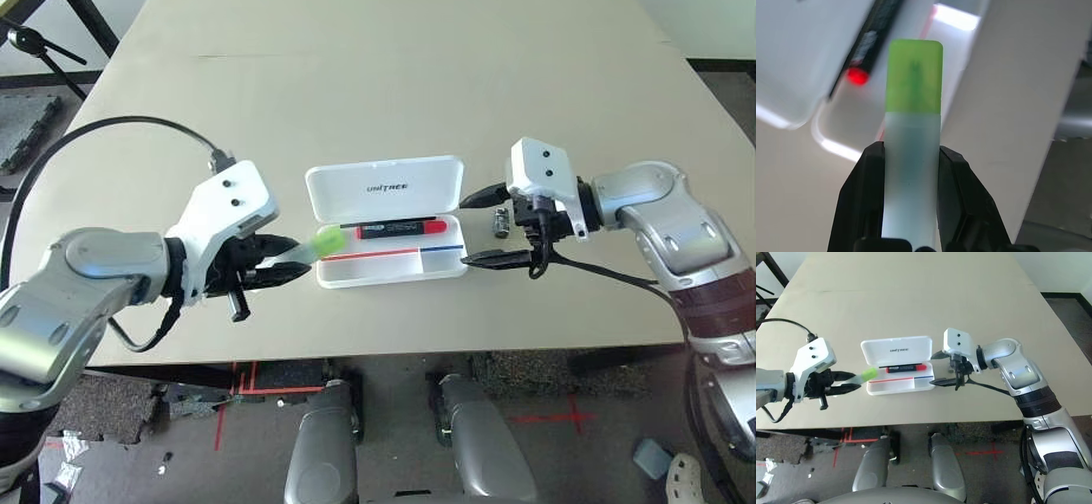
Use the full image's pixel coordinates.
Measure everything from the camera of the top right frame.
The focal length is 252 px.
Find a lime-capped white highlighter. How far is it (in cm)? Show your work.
Position in the image: (912, 135)
Endpoints: (884, 143), (938, 145)
Span in pixels = √((938 - 884)² + (145 - 143)²) = 54 px
Real span ≈ 2.2 cm
Distance = focal length · real span / span in pixels = 252 · 2.2 / 54 = 10.3 cm
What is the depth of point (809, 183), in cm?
19.1
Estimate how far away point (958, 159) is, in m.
0.098
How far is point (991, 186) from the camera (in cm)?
18.3
